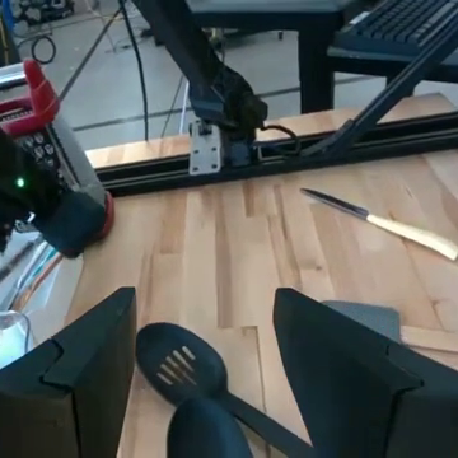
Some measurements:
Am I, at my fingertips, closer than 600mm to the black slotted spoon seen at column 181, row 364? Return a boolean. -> True
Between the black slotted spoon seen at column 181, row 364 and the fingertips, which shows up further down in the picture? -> The black slotted spoon seen at column 181, row 364
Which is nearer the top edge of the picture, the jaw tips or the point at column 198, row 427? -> The jaw tips
